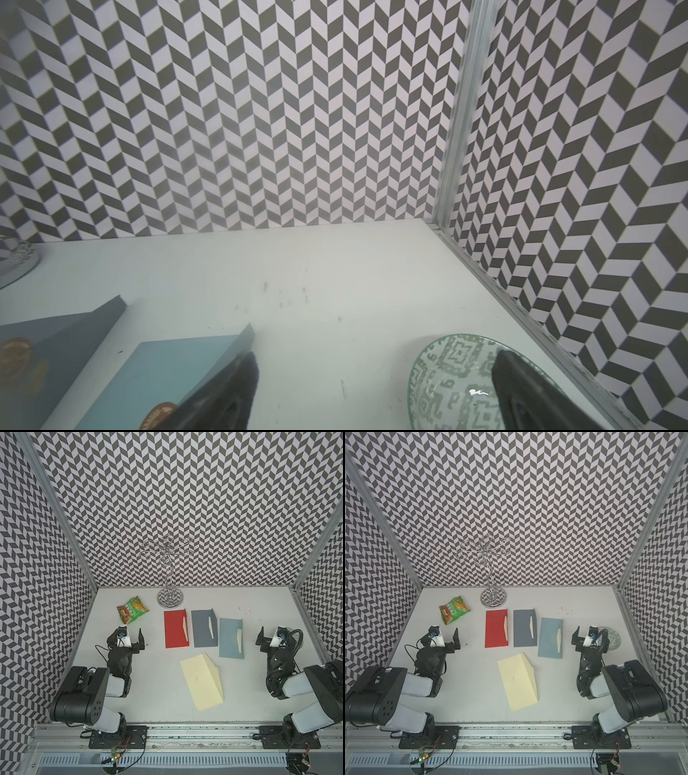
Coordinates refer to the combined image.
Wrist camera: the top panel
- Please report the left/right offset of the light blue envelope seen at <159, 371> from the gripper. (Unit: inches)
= 7.4 to the left
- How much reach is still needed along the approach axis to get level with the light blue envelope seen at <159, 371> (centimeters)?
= 7.7
